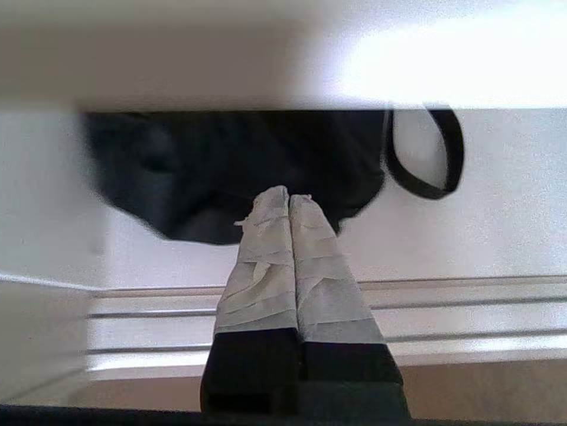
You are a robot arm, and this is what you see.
Estimate how far from the lens the spot at pixel [534, 183] is. (in mm) Digits only. 594
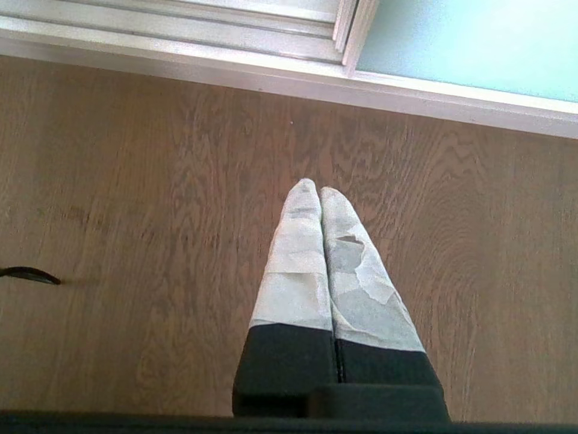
Estimate how far from the lens the spot at pixel [489, 124] is. (in mm) Digits only. 708
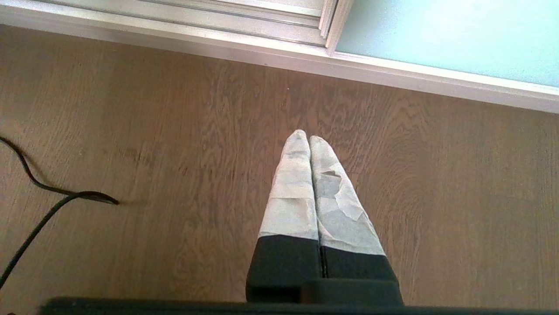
Estimate how far from the lens the spot at pixel [431, 274] is. (in mm) Digits only. 628
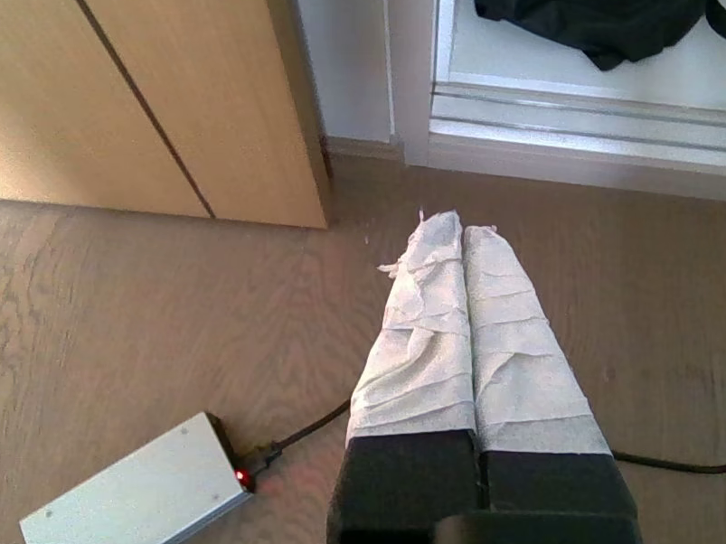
Estimate how far from the lens the spot at pixel [326, 282] is. (in mm) Digits only. 794
